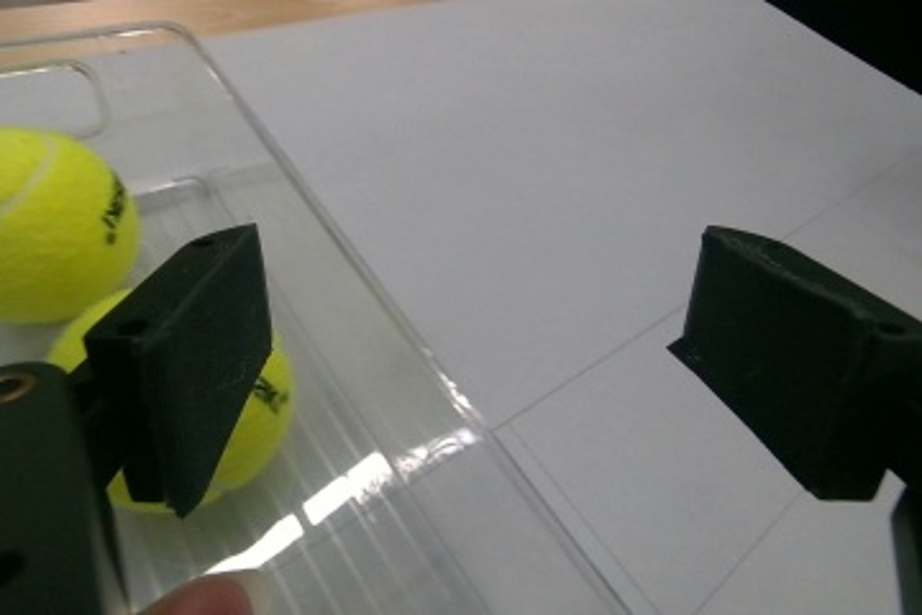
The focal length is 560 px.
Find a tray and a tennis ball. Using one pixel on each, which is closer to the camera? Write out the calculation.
Tray: at (393, 521), depth ≈ 18.6 cm
Tennis ball: at (19, 211), depth ≈ 16.2 cm
Compare the depths: 16.2 < 18.6
Closer: tennis ball
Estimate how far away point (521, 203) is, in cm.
30.3
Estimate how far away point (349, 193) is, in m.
0.280
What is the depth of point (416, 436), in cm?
20.8
